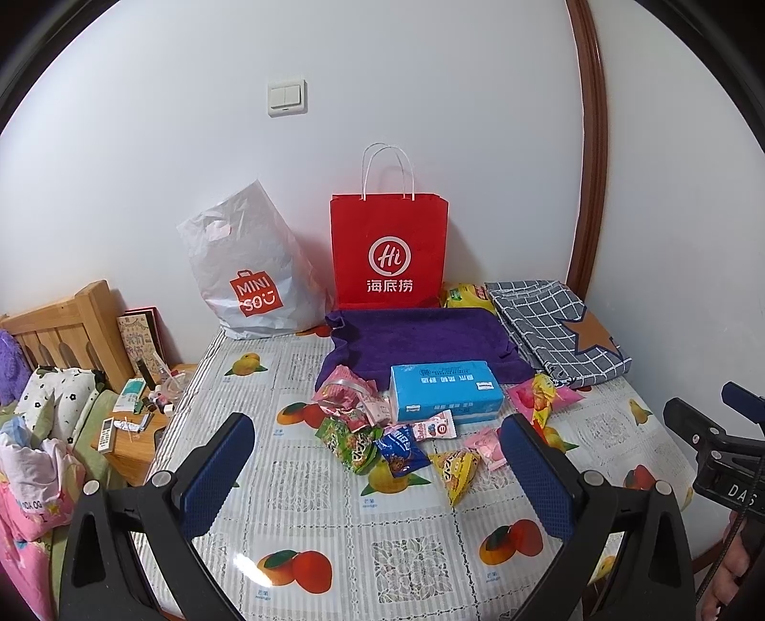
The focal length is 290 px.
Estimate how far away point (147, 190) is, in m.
0.520
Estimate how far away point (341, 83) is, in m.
0.467
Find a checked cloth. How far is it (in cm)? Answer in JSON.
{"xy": [554, 325], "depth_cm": 59.4}
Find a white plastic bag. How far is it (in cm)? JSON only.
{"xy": [249, 277], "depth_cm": 51.7}
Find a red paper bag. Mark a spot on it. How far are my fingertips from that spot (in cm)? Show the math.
Where the fingertips would meet: at (377, 408), depth ≈ 13.1 cm
Red paper bag: at (390, 251), depth ≈ 56.8 cm
Forward = object depth − fingertip depth = 56.8 − 13.1 = 43.7 cm
Right of the fingertips ≈ 2.5 cm
Down from the fingertips ≈ -19.5 cm
Total distance = √(forward² + right² + down²) = √(43.7² + 2.5² + (-19.5)²) = 47.9 cm
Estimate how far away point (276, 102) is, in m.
0.468
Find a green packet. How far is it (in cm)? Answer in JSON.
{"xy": [351, 443], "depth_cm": 34.3}
